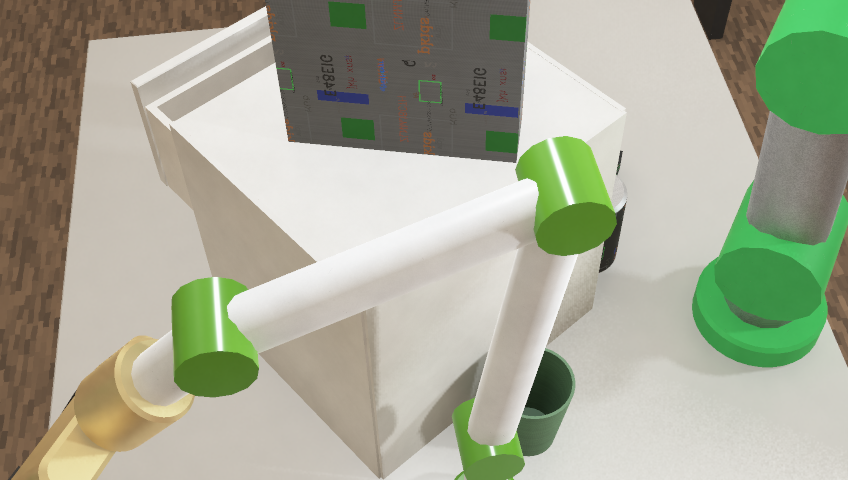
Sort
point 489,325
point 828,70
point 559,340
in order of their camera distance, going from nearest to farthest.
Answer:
point 828,70 → point 489,325 → point 559,340

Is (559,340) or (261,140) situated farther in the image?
(559,340)

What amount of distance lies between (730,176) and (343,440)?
0.58 metres

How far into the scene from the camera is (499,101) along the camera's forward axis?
895mm

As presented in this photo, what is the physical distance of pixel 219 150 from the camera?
96.6 centimetres

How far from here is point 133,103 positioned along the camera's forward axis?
1.44m

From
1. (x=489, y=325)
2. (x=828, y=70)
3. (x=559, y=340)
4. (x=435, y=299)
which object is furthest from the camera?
(x=559, y=340)

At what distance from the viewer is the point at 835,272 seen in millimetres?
2103

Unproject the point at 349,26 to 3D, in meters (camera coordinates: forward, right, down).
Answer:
(0.855, -0.058, -0.166)

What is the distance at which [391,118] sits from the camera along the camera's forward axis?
0.93 meters

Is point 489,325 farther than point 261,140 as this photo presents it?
Yes

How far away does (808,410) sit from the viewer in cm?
114.0

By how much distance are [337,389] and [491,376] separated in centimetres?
22.6

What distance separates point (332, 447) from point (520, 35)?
0.49 m

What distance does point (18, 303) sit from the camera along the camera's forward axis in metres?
2.09

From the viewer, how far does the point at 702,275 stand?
1.21 m

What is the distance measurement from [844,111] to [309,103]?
0.44 metres

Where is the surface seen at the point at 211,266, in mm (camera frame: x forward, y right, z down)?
(1146, -222, 28)

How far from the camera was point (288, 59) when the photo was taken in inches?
35.13

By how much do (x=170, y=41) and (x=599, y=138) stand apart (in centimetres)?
76.4

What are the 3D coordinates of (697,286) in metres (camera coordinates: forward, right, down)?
(1.202, 0.300, 0.051)

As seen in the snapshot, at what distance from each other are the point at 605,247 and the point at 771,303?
195mm
